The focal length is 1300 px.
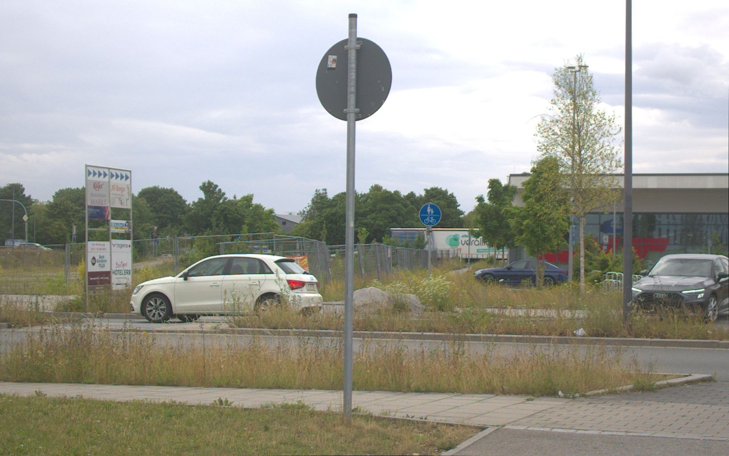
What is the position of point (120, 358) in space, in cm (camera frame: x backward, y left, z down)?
(-1438, 268, 148)

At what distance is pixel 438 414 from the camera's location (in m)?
10.6

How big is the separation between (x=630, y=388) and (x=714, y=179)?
62.4 m

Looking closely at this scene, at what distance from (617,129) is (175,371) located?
79.3ft

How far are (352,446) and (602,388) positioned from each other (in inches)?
190

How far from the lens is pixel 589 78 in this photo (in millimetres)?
35731

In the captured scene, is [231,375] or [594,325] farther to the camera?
[594,325]

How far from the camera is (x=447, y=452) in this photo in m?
8.51

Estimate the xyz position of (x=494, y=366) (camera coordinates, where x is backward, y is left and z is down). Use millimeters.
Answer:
(-12801, -1298, 1398)

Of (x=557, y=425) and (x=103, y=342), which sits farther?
(x=103, y=342)

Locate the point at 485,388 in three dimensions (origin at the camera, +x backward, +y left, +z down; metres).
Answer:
(-12.68, -1.20, 1.60)

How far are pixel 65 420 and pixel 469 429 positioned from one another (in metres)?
2.93

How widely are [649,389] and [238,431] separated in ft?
17.5

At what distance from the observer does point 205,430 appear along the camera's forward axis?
925 cm

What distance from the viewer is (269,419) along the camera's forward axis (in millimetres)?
9670

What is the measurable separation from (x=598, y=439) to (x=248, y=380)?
17.0 feet

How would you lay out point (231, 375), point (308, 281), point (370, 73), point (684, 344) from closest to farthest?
1. point (370, 73)
2. point (231, 375)
3. point (684, 344)
4. point (308, 281)

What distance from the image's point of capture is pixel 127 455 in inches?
323

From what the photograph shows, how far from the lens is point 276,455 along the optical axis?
328 inches

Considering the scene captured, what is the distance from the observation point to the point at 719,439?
9468 millimetres

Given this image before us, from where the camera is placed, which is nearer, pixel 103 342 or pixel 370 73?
pixel 370 73

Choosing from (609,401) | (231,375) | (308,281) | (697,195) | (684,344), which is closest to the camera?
(609,401)

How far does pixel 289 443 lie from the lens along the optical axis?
8.71 m
